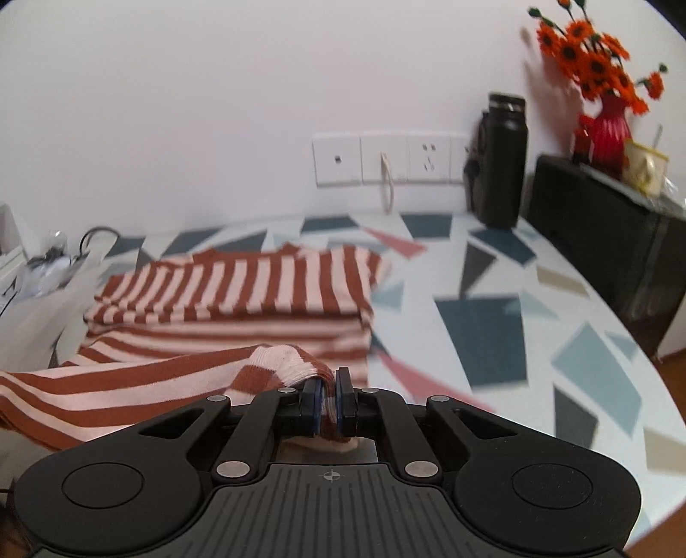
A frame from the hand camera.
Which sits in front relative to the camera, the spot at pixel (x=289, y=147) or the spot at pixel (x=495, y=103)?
spot at pixel (x=495, y=103)
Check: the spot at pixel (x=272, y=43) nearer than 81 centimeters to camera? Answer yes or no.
Yes
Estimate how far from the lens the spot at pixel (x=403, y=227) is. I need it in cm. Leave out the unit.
54.6
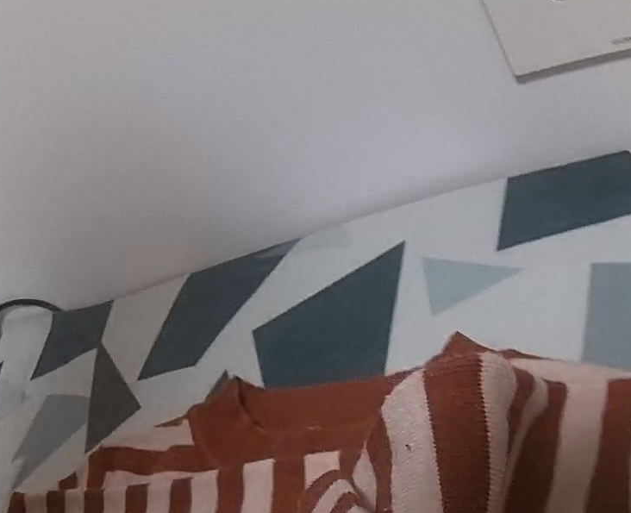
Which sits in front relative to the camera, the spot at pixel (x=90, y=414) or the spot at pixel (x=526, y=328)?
spot at pixel (x=526, y=328)
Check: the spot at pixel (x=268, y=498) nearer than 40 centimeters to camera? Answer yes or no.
Yes
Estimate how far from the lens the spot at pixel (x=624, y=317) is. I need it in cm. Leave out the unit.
27.0
